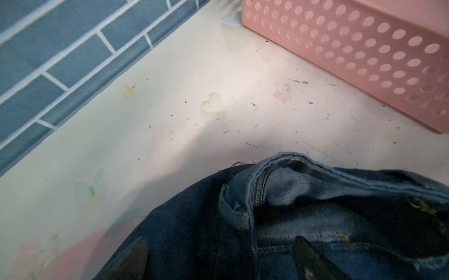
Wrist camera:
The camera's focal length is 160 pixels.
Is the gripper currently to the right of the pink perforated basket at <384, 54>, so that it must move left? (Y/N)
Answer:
N
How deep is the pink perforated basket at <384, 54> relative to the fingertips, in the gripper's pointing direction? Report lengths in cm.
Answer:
13.4 cm
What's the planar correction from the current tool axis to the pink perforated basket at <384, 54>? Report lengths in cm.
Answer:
18.2 cm to the right, 10.0 cm up
